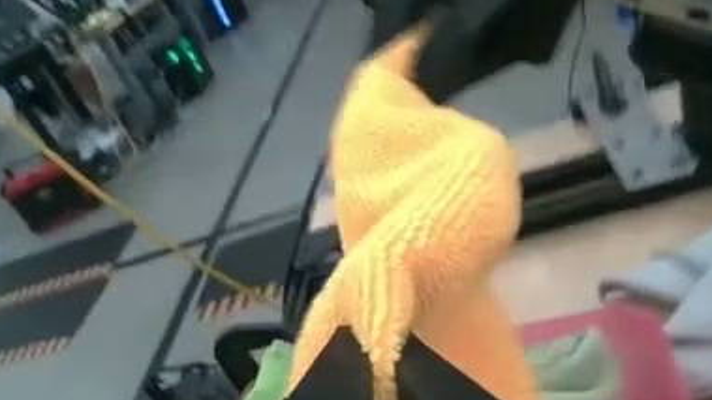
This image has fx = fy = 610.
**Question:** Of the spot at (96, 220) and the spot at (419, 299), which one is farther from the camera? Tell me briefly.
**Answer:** The spot at (96, 220) is deeper.

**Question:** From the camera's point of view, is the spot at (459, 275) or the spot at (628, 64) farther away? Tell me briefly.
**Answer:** The spot at (628, 64) is the farther one.

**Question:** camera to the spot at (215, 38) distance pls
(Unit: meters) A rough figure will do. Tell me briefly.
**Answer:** About 5.5 metres.

